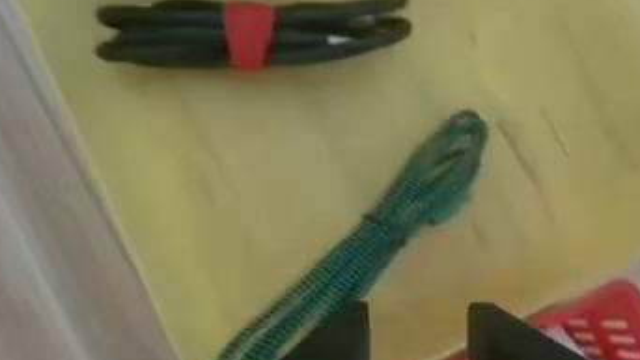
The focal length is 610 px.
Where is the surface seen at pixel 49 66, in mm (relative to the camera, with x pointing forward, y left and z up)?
(274, 117, 49)

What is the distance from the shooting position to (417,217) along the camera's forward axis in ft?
0.851

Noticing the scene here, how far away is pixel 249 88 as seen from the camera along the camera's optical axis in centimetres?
27.8

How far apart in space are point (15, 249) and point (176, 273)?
6.7 centimetres

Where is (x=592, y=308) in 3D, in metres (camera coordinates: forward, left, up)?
(0.242, -0.114, -0.054)

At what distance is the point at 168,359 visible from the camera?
0.861 feet

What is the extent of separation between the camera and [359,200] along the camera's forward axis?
0.275 metres

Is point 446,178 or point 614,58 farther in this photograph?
point 614,58

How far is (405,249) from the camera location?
273 mm

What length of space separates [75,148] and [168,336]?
9.1 cm

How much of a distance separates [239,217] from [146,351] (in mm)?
70

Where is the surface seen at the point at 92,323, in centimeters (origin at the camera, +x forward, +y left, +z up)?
(26.3, 9.7, -6.2)

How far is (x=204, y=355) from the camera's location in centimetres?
26.3

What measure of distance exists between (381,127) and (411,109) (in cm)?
1.7

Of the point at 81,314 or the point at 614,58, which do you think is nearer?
the point at 81,314

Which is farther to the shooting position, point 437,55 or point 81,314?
point 437,55

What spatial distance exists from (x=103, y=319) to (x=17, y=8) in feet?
0.460

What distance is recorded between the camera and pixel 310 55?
25.5 centimetres

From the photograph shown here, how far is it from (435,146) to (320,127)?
0.174 feet

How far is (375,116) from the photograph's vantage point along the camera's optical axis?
0.920 feet

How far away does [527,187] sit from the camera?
281 mm
